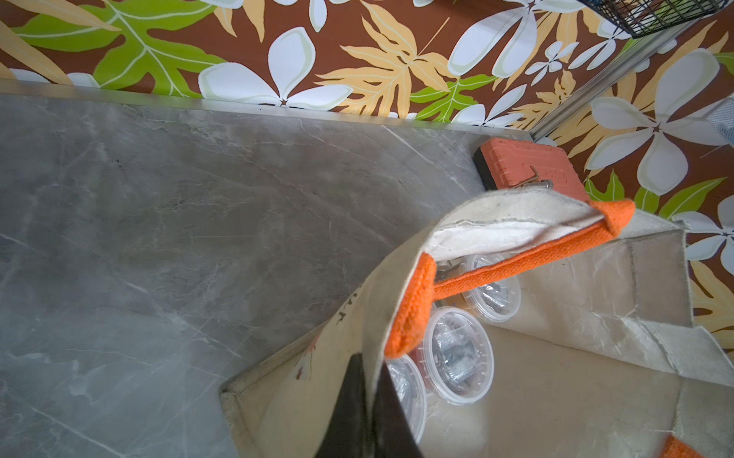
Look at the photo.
side shift to align with the canvas bag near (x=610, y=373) = right 0.23m
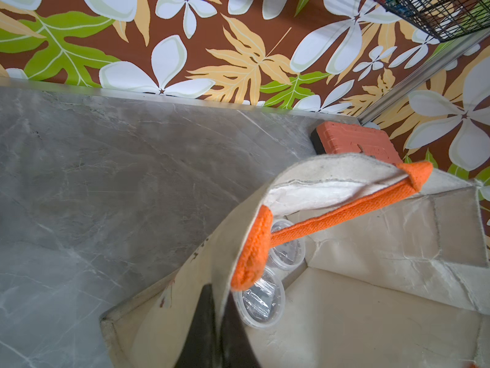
side shift to align with the canvas bag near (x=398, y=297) = right 0.22m
